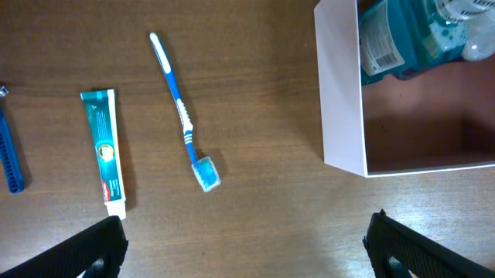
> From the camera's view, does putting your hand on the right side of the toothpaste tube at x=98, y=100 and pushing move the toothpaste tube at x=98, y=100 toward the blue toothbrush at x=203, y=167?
No.
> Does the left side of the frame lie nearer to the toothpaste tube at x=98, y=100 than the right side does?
Yes.
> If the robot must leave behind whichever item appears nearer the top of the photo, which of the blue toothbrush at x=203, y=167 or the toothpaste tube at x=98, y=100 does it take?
The blue toothbrush.
